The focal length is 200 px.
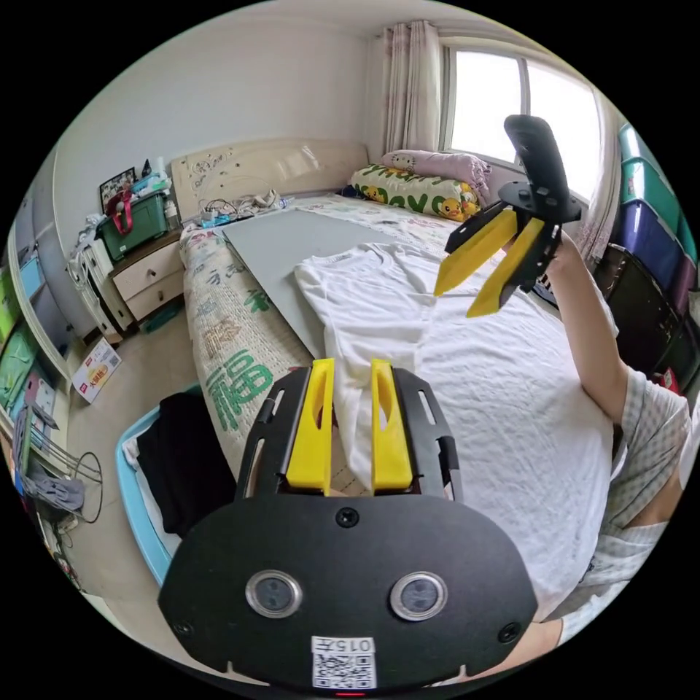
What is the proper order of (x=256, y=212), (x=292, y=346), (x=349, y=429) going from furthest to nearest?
(x=256, y=212), (x=292, y=346), (x=349, y=429)

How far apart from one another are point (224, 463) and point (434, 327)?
0.659 m

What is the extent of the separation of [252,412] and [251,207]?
2.104 meters

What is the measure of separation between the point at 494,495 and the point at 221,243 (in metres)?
1.461

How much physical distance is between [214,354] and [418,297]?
20.03 inches

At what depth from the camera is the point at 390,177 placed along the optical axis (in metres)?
1.677

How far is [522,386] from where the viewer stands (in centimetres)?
31.3

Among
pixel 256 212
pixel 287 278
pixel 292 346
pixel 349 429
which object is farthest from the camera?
pixel 256 212

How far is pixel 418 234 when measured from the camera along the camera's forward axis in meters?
0.967

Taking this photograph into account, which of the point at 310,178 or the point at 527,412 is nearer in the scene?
the point at 527,412

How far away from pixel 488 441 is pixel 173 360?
6.142ft

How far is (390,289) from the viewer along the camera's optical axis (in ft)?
1.654

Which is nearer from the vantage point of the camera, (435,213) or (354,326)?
(354,326)

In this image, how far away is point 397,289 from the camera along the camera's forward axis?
1.664 ft

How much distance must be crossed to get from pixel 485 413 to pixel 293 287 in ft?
1.710

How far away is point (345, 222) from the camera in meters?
1.056

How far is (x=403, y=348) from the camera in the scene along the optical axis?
1.205 feet

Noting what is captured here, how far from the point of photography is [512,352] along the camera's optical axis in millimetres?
372

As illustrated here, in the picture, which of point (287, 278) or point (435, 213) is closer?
point (287, 278)

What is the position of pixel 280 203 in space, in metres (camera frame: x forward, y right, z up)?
(1.539, -0.688, 1.458)

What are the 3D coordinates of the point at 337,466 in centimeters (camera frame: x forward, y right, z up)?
(24.6, -2.0, -14.1)

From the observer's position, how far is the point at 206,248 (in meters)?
0.903

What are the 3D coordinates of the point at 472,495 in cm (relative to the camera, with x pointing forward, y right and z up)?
(20.4, 15.5, -17.9)
